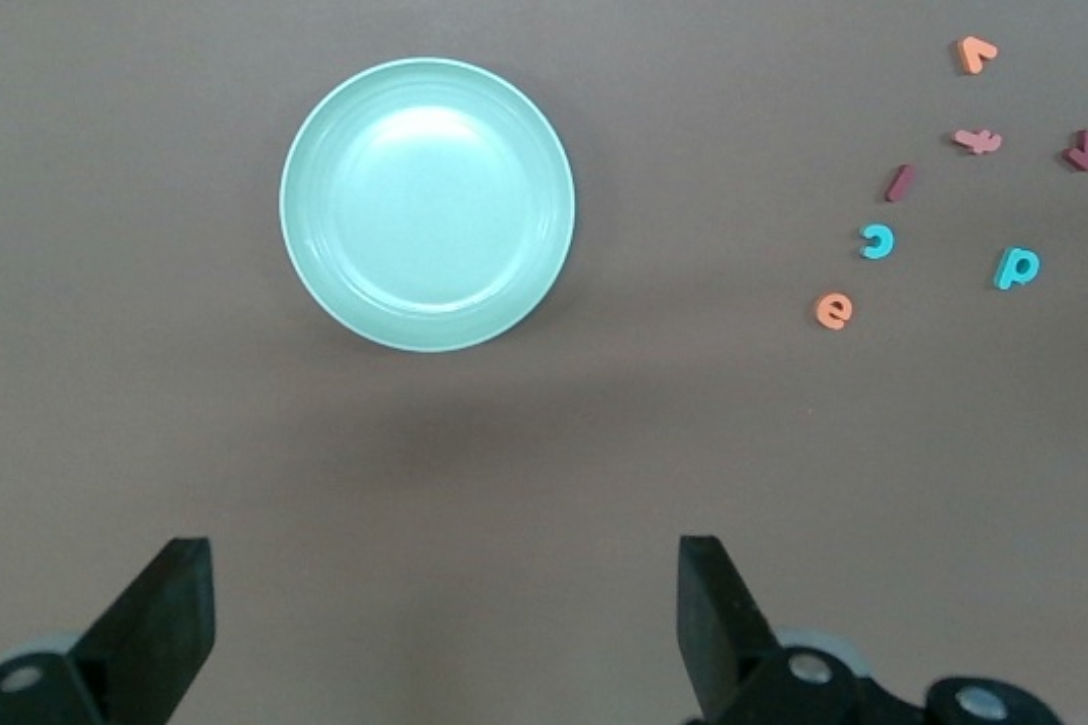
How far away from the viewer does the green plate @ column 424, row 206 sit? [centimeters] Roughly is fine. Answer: That's 55 cm.
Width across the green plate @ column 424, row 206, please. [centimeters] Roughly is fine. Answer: My estimate is 20 cm.
